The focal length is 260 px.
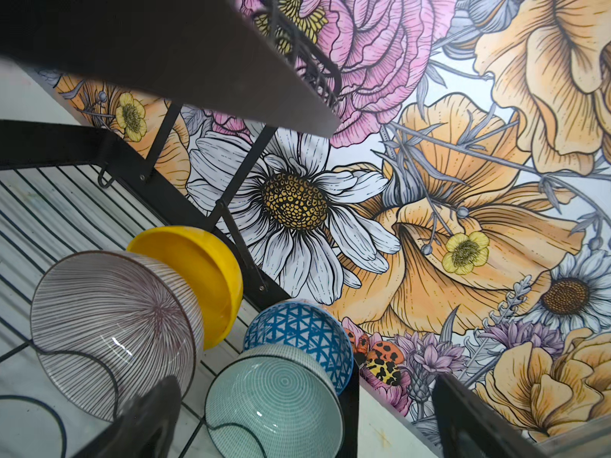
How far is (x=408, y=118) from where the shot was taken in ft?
1.087

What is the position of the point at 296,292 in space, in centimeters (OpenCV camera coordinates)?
(-1.6, 10.3, 43.2)

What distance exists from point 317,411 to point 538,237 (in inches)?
13.60

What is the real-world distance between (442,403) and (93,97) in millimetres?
569

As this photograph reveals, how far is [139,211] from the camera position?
31.7cm

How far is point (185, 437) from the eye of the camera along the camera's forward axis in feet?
0.671

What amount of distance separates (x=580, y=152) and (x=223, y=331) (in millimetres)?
436

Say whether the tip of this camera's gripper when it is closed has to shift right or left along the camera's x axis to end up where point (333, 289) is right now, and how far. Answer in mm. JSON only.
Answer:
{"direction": "right", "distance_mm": 47}

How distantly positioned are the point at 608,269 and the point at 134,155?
1.999 ft

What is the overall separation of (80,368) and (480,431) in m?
0.241

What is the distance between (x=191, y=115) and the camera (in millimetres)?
392

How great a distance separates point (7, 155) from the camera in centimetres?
23.5

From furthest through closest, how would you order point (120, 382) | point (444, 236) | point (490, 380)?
point (490, 380)
point (444, 236)
point (120, 382)

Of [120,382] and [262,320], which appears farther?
[262,320]

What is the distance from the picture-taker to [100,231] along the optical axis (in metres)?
0.276

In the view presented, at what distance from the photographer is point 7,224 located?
0.232 m

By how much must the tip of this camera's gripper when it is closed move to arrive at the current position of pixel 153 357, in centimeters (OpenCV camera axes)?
(-12.1, 4.0, 10.8)

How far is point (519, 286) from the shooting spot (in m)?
0.352

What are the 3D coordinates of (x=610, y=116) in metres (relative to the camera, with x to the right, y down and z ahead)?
(0.340, -0.117, 0.289)

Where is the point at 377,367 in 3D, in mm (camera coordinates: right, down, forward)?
(127, 228, 435)

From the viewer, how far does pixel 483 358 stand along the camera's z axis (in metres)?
0.390

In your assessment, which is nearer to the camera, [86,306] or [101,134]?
[86,306]

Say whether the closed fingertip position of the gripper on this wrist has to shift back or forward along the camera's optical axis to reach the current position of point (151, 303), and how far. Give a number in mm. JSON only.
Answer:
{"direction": "forward", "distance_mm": 112}

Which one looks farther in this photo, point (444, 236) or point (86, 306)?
point (444, 236)

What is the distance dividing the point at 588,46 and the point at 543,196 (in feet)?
0.489

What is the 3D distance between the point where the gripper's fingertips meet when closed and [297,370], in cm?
15.7

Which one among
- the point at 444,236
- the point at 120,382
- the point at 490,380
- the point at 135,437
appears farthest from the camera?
the point at 490,380
